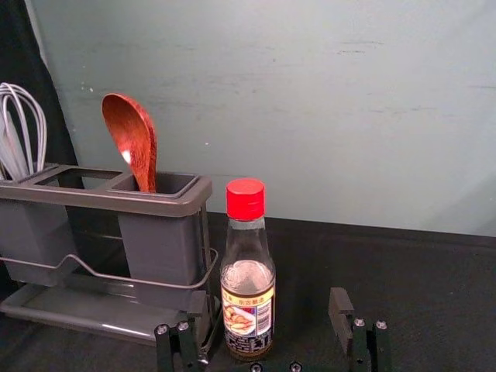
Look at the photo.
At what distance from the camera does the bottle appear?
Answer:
0.240 m
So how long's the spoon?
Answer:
0.077 m
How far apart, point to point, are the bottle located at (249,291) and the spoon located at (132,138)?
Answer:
0.164 m
